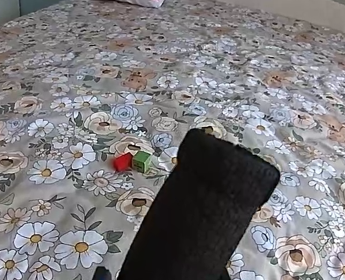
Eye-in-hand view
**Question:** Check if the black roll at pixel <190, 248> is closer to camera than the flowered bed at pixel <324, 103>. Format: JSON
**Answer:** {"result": true}

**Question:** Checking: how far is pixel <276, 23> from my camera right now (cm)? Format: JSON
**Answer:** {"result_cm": 184.7}

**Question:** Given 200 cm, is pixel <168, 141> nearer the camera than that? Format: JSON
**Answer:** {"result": true}

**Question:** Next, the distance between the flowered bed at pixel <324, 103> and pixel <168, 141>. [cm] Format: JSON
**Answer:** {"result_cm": 61.0}

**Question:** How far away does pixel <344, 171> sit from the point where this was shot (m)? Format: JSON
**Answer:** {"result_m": 0.731}

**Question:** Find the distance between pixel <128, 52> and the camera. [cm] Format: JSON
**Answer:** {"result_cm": 121.9}

